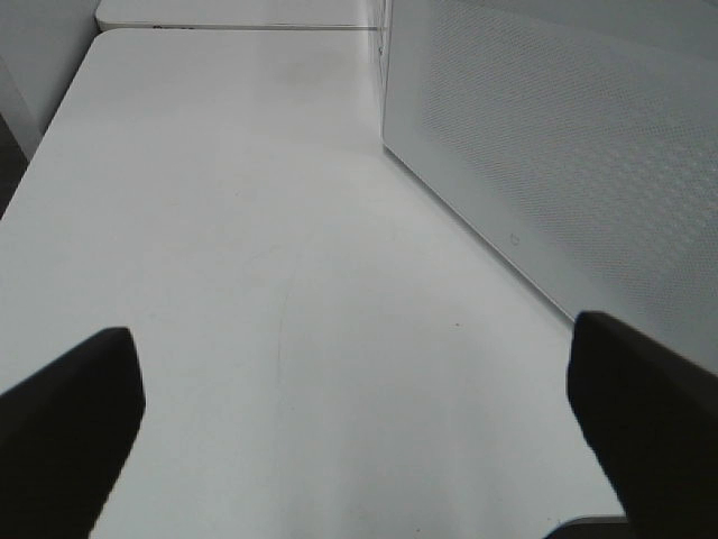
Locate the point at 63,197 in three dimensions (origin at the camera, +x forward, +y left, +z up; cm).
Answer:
(50.6, 26.6, 4.3)

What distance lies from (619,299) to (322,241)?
233mm

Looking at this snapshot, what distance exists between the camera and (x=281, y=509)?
33.6 centimetres

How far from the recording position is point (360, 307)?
1.419 ft

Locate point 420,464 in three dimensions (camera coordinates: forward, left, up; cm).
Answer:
(35.5, -4.0, -14.0)

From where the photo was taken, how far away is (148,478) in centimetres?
34.7

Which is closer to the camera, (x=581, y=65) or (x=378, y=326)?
(x=581, y=65)

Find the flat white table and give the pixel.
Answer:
[226,225]

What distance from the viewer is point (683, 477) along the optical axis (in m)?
0.09

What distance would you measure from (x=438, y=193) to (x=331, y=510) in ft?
0.91

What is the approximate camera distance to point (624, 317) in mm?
371

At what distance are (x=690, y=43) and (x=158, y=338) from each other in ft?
1.23

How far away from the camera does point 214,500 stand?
0.34 metres

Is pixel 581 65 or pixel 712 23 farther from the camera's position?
pixel 581 65

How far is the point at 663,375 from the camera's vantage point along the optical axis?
92 mm

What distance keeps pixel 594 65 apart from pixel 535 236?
137mm

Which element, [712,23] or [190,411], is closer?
[712,23]

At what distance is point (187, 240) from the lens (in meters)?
0.47
